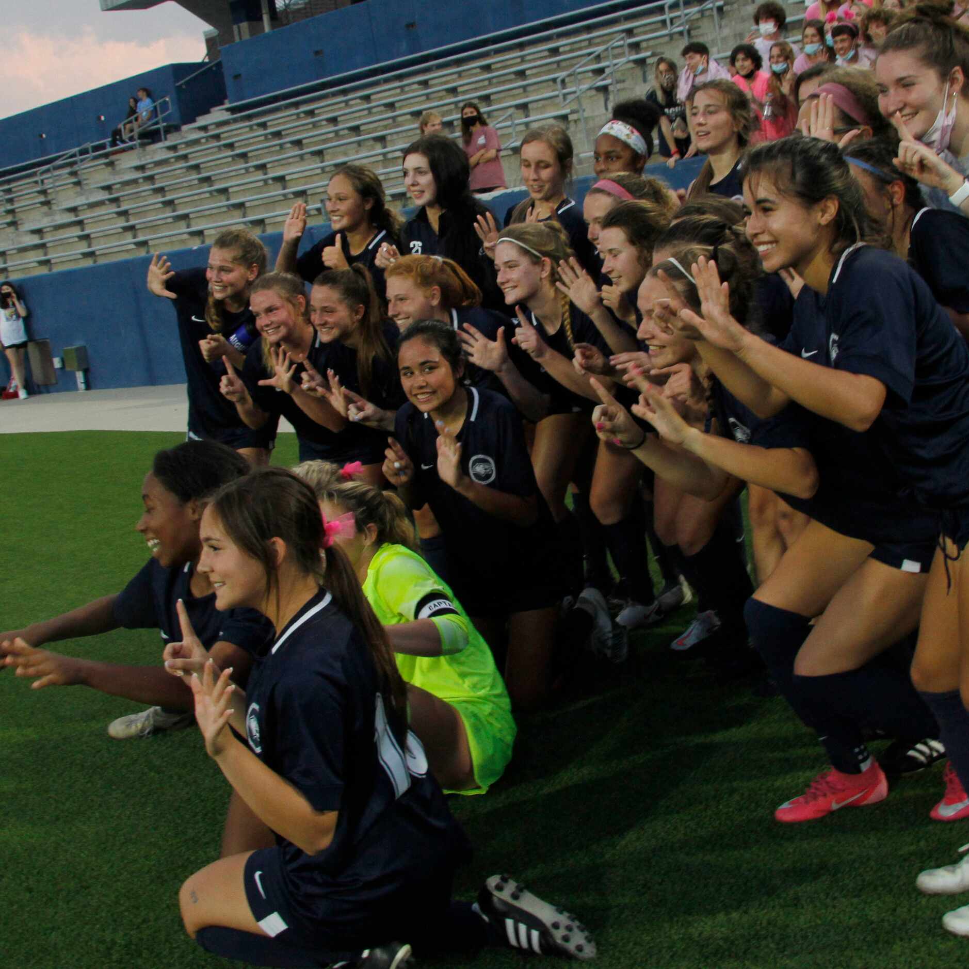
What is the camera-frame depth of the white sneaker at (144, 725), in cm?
425.8
